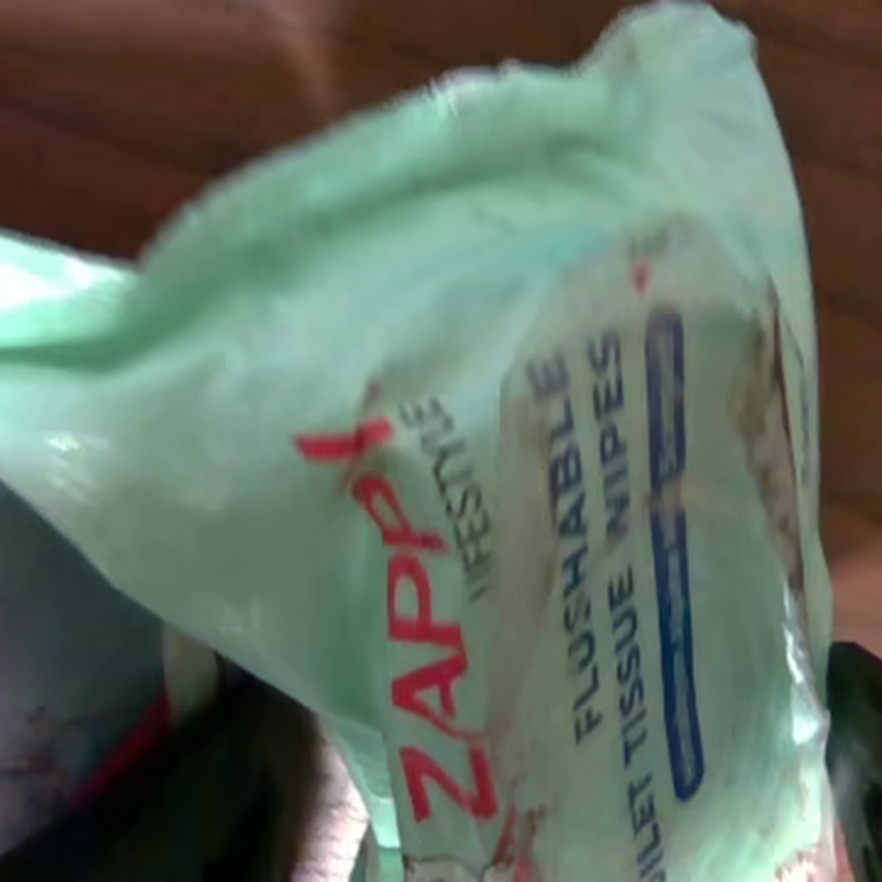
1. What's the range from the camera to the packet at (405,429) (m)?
Around 0.063 metres.
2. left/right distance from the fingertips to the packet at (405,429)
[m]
Left by 0.010 metres.
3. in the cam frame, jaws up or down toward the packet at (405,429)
Up.
